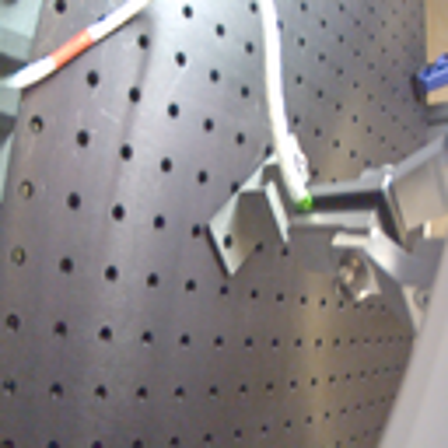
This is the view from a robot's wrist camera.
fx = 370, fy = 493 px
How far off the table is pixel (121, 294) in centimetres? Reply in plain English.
It's 0.0 centimetres up.

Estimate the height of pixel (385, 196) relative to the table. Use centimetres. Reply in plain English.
It's 12.7 centimetres up.

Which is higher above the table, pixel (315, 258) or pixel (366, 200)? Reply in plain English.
Pixel (366, 200) is higher.

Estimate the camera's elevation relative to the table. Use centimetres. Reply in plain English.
It's 18.6 centimetres up.

